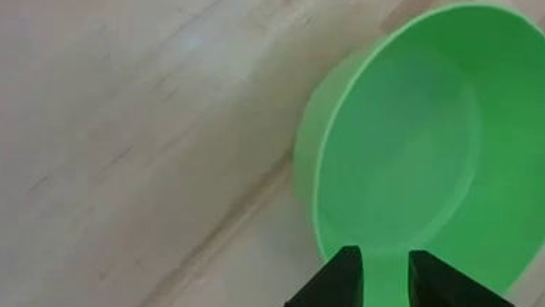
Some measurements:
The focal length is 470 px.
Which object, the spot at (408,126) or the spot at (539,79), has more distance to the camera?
the spot at (408,126)
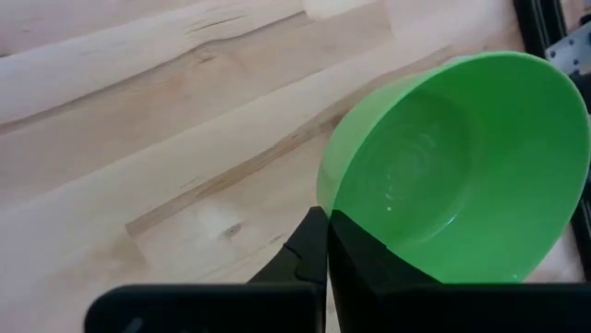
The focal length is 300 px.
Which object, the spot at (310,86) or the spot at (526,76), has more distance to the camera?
the spot at (310,86)
